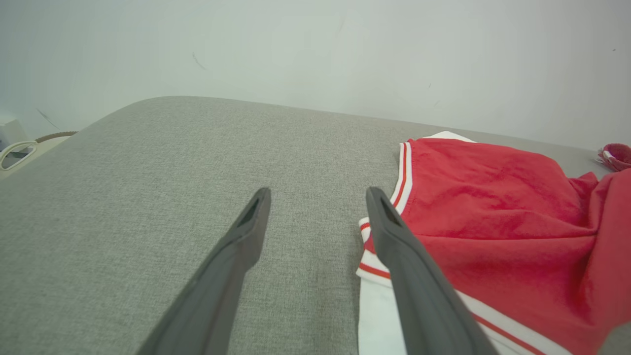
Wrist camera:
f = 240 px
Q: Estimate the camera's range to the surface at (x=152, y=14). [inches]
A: The camera is 19.0 in from the surface at (x=152, y=14).
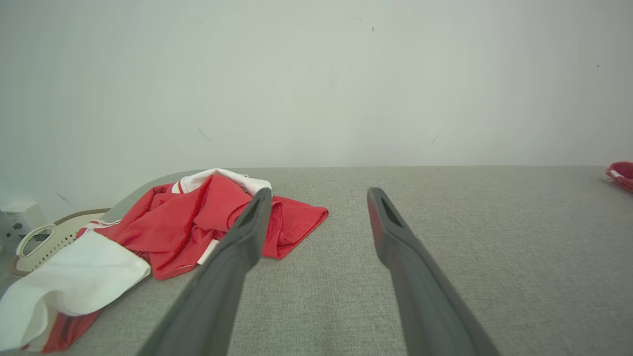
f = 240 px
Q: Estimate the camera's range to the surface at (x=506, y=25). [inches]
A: The camera is 19.5 in from the surface at (x=506, y=25).
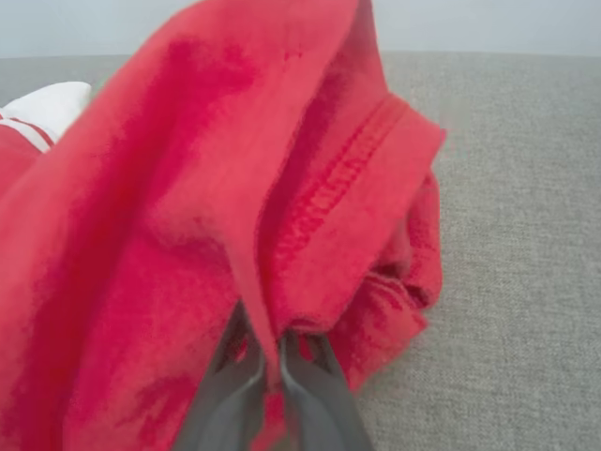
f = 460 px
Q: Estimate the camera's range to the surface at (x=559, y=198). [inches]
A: The camera is 7.3 in from the surface at (x=559, y=198).
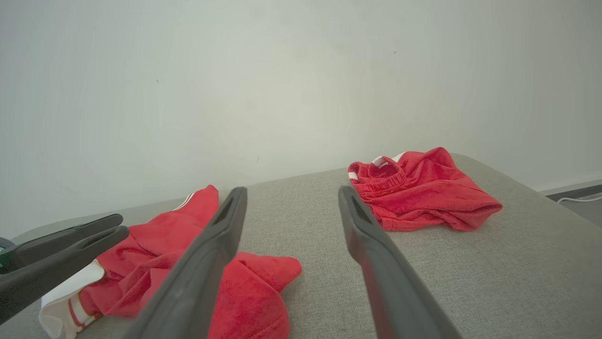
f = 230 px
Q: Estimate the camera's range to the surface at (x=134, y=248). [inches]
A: The camera is 11.3 in from the surface at (x=134, y=248).
